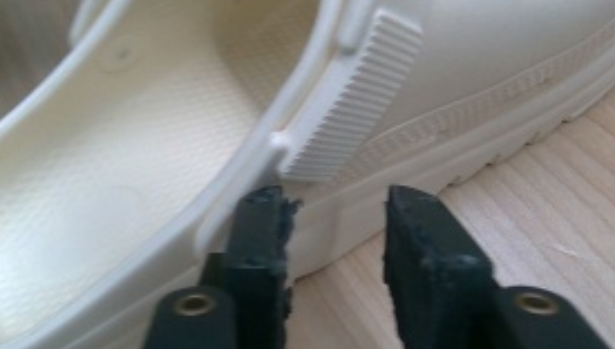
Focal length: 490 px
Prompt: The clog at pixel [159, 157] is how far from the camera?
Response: about 6.3 inches

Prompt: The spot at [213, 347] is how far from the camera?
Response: about 2.4 inches

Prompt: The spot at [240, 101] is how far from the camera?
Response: about 6.7 inches

